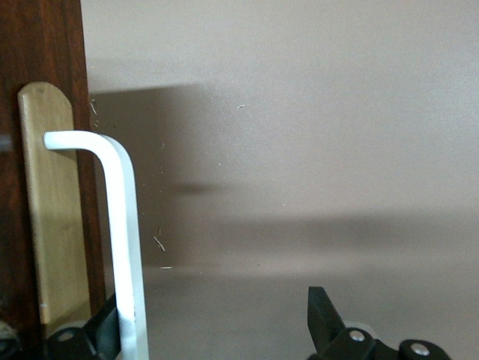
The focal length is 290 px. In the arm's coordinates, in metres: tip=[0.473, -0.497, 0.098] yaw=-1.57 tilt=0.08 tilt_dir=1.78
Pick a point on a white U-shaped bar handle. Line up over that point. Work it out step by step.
White U-shaped bar handle: pixel (120, 225)
Going straight down, the gripper lands at: (239, 237)
Offset right in the image ≈ -0.035 m
Offset up in the image ≈ 0.051 m
Image right, in the arm's axes = (cos(yaw), sin(yaw)) = (cos(-1.57), sin(-1.57)) = (0.001, -1.000)
Image up, in the arm's axes = (-sin(yaw), cos(yaw)) = (1.000, 0.001)
Move = offset right × image right + offset up × image up = -0.035 × (0.001, -1.000) + 0.051 × (1.000, 0.001) = (0.051, 0.035) m
Goal = tip + move = (0.473, -0.497) + (0.051, 0.035) = (0.524, -0.462) m
Length of the move = √(0.051² + 0.035²) = 0.062 m
Lined up before moving (within 0.02 m)? 0.062 ≥ 0.02, so no
